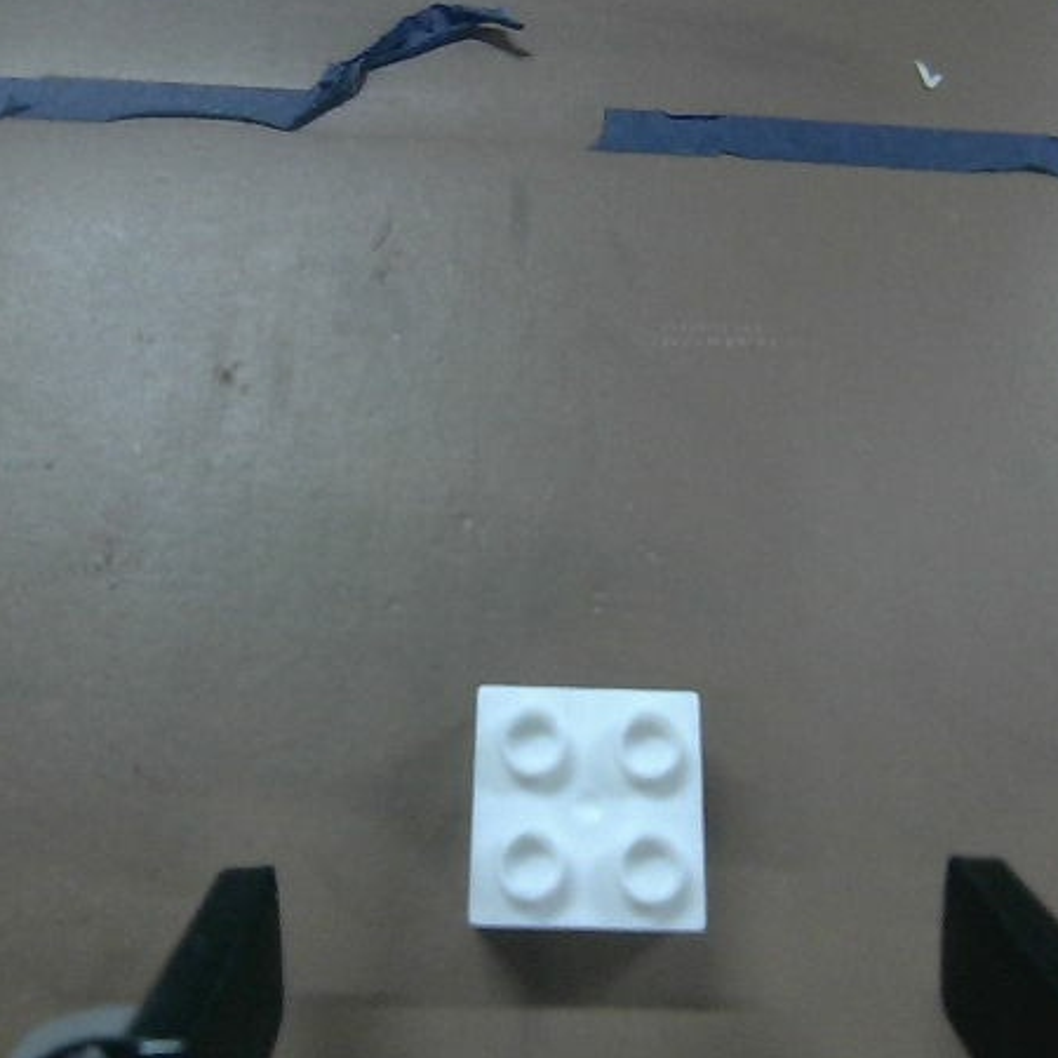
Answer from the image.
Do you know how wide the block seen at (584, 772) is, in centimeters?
Probably around 3.1 cm.
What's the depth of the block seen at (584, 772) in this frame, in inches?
6.0 in.
